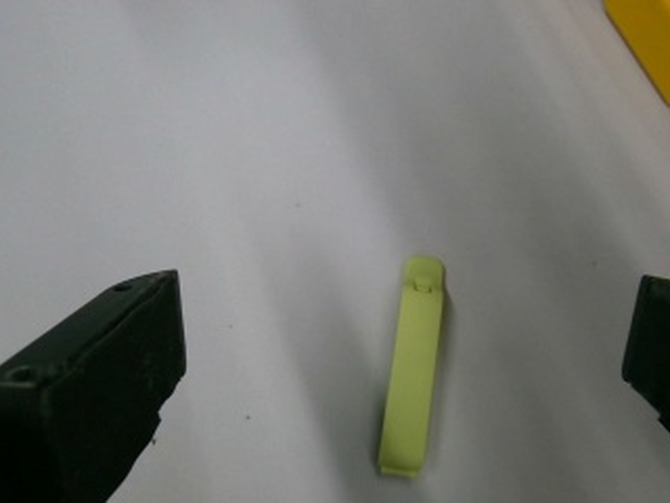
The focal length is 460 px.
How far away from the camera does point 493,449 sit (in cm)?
13.8

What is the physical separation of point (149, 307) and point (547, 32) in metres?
0.181

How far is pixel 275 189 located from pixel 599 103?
0.127 m

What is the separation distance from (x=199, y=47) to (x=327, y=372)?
0.138 m

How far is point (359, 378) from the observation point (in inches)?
5.79

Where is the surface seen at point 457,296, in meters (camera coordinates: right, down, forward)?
(0.041, 0.015, 0.152)

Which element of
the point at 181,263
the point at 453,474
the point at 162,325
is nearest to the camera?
the point at 162,325

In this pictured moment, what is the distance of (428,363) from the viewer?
5.33 inches

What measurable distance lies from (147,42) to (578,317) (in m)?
0.195

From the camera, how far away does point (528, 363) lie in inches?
5.67

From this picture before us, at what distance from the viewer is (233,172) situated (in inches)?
6.71

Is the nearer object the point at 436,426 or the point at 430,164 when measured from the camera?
the point at 436,426

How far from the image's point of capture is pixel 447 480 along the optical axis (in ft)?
0.449

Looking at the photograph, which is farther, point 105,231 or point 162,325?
point 105,231

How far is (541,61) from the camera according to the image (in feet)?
0.570

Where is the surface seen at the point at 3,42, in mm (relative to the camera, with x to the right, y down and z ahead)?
(-137, -86, 194)

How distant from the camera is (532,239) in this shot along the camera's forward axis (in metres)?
0.155

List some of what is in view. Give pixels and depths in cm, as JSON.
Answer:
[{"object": "lime-green plastic clip", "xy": [413, 367], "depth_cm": 13.5}, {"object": "white table", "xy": [229, 158], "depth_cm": 17.2}]
